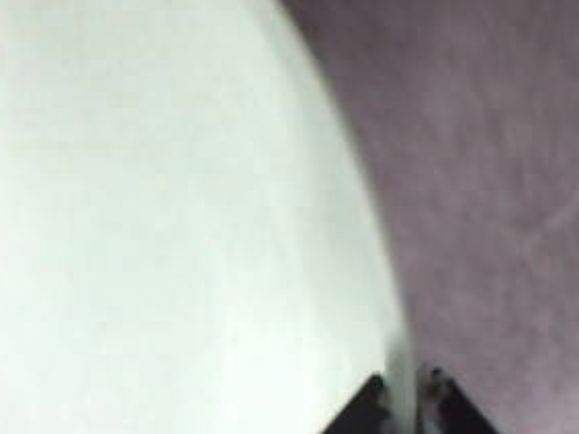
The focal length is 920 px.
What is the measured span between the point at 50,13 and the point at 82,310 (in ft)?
0.183

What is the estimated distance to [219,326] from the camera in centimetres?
17.3

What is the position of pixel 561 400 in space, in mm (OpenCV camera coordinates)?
(61, 42, 203)

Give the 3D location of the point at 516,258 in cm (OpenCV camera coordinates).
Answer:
(5.0, 0.9, 20.0)

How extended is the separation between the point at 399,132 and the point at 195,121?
5.8 cm

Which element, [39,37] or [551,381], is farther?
[551,381]

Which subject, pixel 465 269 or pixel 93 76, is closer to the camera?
pixel 93 76

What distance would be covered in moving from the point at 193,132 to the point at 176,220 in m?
0.017

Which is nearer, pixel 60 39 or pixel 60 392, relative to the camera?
pixel 60 39

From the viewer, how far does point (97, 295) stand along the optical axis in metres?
0.182

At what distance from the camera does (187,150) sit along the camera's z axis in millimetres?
165

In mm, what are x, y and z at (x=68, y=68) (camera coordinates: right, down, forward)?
(-38, -26, 169)

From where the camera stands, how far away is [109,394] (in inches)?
7.36

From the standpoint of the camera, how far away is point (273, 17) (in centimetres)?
20.1

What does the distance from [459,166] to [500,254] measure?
2.2cm

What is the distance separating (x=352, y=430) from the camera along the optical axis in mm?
110

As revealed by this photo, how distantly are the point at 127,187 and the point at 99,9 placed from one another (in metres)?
0.032

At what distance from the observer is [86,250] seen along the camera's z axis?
0.180 m

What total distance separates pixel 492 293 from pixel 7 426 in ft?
0.347

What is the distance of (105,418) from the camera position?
189 mm

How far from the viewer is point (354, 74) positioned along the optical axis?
0.675 ft
